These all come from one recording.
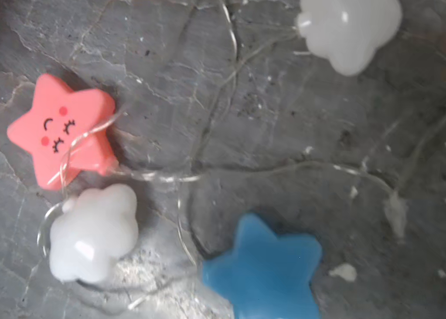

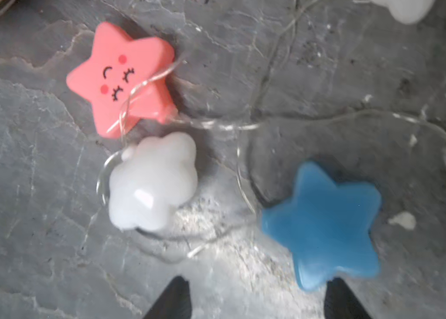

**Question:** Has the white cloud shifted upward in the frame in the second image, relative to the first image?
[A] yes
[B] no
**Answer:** A

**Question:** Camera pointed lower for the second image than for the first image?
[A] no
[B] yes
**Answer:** B

